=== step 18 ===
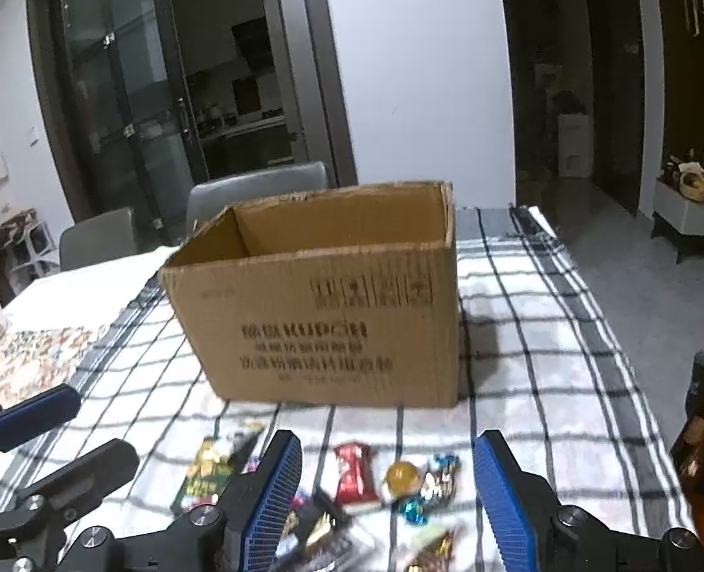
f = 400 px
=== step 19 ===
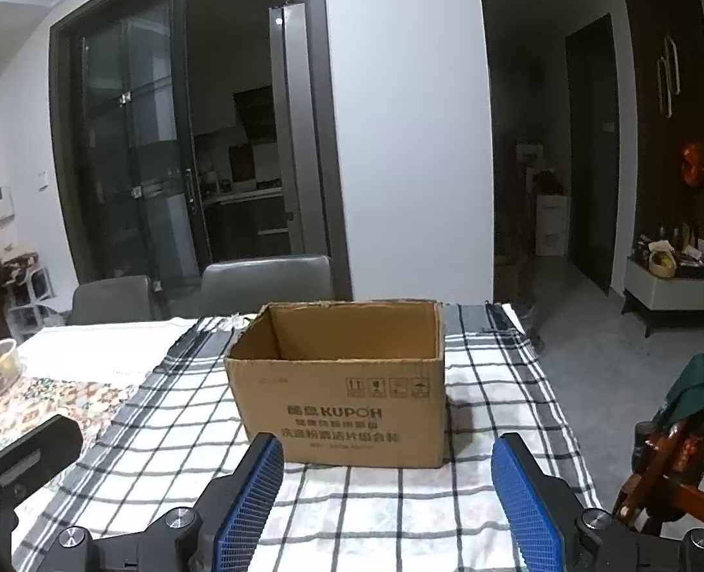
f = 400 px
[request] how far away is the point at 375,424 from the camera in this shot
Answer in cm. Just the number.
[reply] 40.0
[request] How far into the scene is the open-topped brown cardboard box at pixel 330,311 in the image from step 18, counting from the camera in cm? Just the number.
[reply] 28.2
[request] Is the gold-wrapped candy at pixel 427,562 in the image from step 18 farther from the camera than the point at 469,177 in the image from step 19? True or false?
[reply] False
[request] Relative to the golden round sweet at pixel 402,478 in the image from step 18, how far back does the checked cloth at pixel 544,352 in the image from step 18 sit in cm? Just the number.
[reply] 9.7
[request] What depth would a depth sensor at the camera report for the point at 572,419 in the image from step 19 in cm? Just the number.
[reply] 139.9
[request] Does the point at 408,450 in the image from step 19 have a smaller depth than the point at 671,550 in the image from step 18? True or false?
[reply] False
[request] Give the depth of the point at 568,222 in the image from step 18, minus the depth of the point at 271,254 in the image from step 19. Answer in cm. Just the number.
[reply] -147.7
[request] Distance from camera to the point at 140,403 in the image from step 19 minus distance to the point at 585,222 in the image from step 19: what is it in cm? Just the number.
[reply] -230.4
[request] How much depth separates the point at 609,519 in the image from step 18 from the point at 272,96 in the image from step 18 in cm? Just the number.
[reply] 338.7
